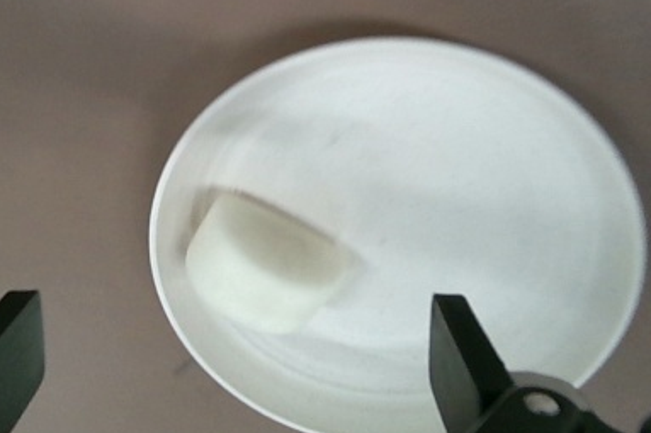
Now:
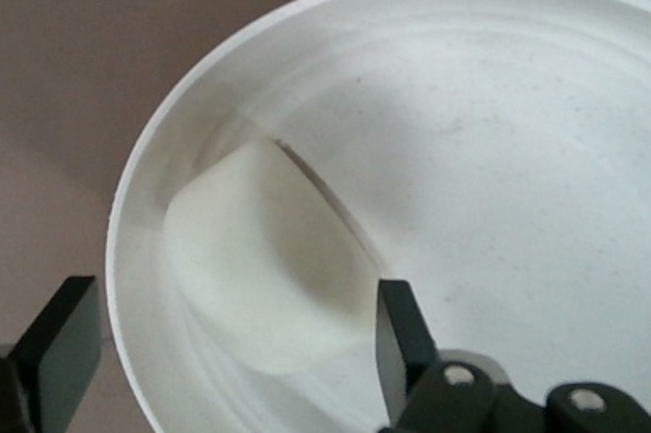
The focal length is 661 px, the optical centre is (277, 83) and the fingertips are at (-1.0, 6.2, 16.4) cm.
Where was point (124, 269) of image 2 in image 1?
[176, 308]
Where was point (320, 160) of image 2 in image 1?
[266, 190]
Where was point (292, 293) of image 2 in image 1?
[274, 282]
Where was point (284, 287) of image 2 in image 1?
[268, 281]
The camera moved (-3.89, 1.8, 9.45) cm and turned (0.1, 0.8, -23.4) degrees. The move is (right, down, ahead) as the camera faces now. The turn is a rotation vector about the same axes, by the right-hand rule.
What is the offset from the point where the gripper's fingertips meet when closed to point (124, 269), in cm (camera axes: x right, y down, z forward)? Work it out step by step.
Match in image 1: (176, 308)
Lens distortion: small
Corrected for the turn = (176, 308) rotated by (-0.1, -0.8, 23.4) degrees = (85, 249)
Parallax in x = 85 − 124 = -39 px
Pixels from centre = 85 − 277 = -192 px
Depth = (focal length × move right − pixels from centre × move ahead) ÷ parallax = (661 × (-3.89) − (-192) × 9.45) ÷ (-39) = (-2571.29 − (-1814.4)) ÷ (-39) = -756.89 ÷ (-39) = 19.4 cm
Right of the camera = (x − centre x) × depth ÷ focal length = (124 − 277) × 19.4 ÷ 661 = -4.5 cm
Down from the camera = (y − centre y) × depth ÷ focal length = (269 − 83) × 19.4 ÷ 661 = 5.5 cm
Offset = (right, down, depth) − fingertips = (-4.5, 5.5, 19.4) − (-1.0, 6.2, 16.4) = (-3.5, -0.7, 3.0) cm
Would closing now pinch that exact spot? no
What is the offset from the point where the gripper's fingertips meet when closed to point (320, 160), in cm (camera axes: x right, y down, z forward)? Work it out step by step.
Match in image 1: (266, 190)
Lens distortion: small
Corrected for the turn = (266, 190) rotated by (-0.1, -0.8, 23.4) degrees = (215, 176)
Parallax in x = 215 − 320 = -105 px
Pixels from centre = 215 − 277 = -62 px
Depth = (focal length × move right − pixels from centre × move ahead) ÷ parallax = (661 × (-3.89) − (-62) × 9.45) ÷ (-105) = (-2571.29 − (-585.9)) ÷ (-105) = -1985.39 ÷ (-105) = 18.9 cm
Right of the camera = (x − centre x) × depth ÷ focal length = (320 − 277) × 18.9 ÷ 661 = 1.2 cm
Down from the camera = (y − centre y) × depth ÷ focal length = (160 − 83) × 18.9 ÷ 661 = 2.2 cm
Offset = (right, down, depth) − fingertips = (1.2, 2.2, 18.9) − (-1.0, 6.2, 16.4) = (2.2, -4.0, 2.5) cm
Would closing now pinch that exact spot? no
